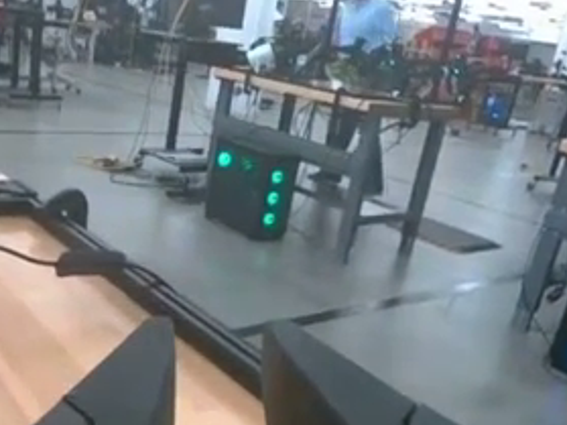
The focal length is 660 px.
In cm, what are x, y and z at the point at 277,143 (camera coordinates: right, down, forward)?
(-4.5, -34.7, 343.4)

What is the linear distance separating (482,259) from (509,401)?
5.249ft

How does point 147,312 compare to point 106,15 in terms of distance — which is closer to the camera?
point 147,312

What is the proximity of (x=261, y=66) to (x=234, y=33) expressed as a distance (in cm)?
27.5

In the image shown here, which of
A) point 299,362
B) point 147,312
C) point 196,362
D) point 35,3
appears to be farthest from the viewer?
point 35,3

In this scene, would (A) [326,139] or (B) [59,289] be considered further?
(A) [326,139]

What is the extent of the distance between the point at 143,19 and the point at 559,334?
11.904 feet

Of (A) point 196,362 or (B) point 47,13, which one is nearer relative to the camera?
(A) point 196,362

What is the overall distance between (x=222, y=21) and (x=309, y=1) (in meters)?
0.823

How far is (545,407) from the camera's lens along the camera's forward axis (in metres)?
2.273

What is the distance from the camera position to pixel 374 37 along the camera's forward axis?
11.896 feet

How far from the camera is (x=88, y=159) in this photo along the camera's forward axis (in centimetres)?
381.9

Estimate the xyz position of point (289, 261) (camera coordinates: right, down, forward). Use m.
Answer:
(0.018, 0.232, 3.185)

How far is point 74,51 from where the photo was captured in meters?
4.925

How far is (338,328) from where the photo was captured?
2.564 meters

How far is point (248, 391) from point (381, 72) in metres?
3.061

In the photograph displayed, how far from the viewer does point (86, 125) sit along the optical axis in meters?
4.432

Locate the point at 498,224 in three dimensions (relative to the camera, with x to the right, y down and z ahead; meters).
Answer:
(1.271, 0.083, 4.314)

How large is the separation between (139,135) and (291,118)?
4.008 feet

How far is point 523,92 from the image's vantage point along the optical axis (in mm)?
4934

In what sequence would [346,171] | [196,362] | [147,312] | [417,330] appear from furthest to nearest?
1. [346,171]
2. [417,330]
3. [147,312]
4. [196,362]

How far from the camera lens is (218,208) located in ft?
11.735

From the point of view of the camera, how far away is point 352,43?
3.540m
